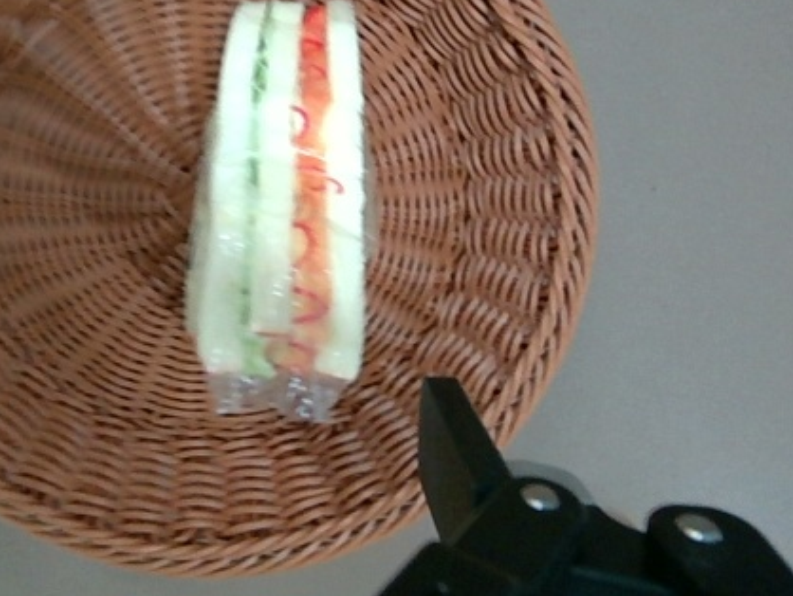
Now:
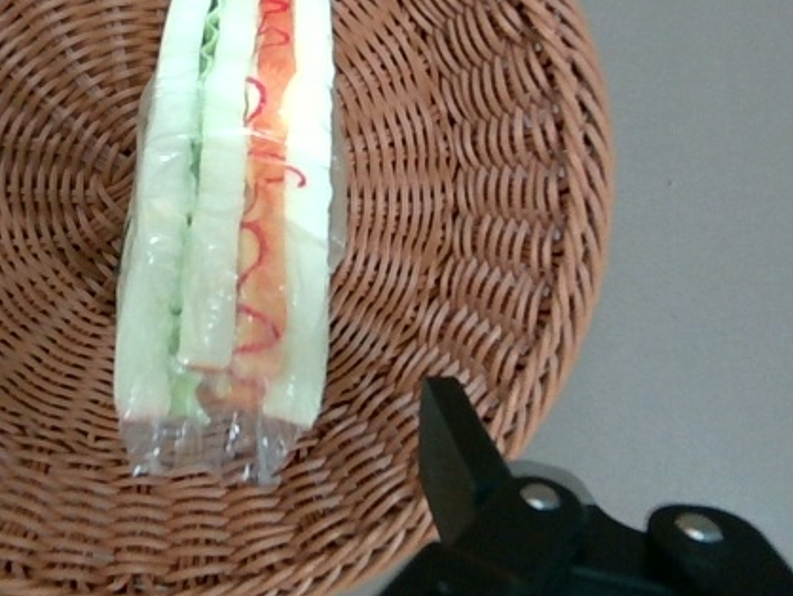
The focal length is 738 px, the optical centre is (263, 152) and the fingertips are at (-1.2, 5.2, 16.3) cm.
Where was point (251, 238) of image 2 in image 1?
[301, 234]
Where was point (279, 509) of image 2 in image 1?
[320, 474]
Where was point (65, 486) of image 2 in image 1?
[135, 457]
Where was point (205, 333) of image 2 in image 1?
[270, 307]
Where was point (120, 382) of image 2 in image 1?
[203, 346]
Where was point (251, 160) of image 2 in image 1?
[299, 173]
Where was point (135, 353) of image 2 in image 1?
[215, 324]
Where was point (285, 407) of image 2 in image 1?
[333, 365]
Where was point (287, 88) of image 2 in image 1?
[325, 114]
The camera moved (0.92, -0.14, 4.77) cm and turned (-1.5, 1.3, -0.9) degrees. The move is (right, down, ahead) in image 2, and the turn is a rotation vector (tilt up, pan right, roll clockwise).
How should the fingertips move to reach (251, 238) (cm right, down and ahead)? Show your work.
In image 1: (301, 234)
Lens distortion: small
Corrected for the turn = (301, 234) rotated by (1.5, -1.3, 0.9) degrees = (283, 215)
Shift in x = 283 - 251 = 32 px
Pixels from centre = 283 - 263 = 20 px
Depth = (focal length * move right - pixels from centre * move ahead) / shift = (738 * 0.92 - 20 * 4.77) / 32 = (678.96 - 95.4) / 32 = 583.56 / 32 = 18.2 cm
Right of the camera = (x - centre x) * depth / focal length = (251 - 263) * 18.2 / 738 = -0.3 cm
Down from the camera = (y - centre y) * depth / focal length = (238 - 152) * 18.2 / 738 = 2.1 cm
Offset = (right, down, depth) - fingertips = (-0.3, 2.1, 18.2) - (-1.2, 5.2, 16.3) = (0.9, -3.1, 1.9) cm
Would closing now pinch that exact spot? no
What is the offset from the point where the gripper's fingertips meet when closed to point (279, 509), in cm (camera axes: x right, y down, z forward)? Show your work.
In image 1: (320, 474)
Lens distortion: small
Corrected for the turn = (320, 474) rotated by (1.5, -1.3, 0.9) degrees = (298, 452)
Shift in y = 452 - 509 = -57 px
Pixels from centre = 452 - 152 = 300 px
Depth = (focal length * move down - pixels from centre * move ahead) / shift = (738 * (-0.14) - 300 * 4.77) / (-57) = (-103.32 - 1431) / (-57) = -1534.32 / (-57) = 26.9 cm
Right of the camera = (x - centre x) * depth / focal length = (279 - 263) * 26.9 / 738 = 0.6 cm
Down from the camera = (y - centre y) * depth / focal length = (509 - 152) * 26.9 / 738 = 13.0 cm
Offset = (right, down, depth) - fingertips = (0.6, 13.0, 26.9) - (-1.2, 5.2, 16.3) = (1.8, 7.8, 10.6) cm
Would closing now pinch that exact spot? no
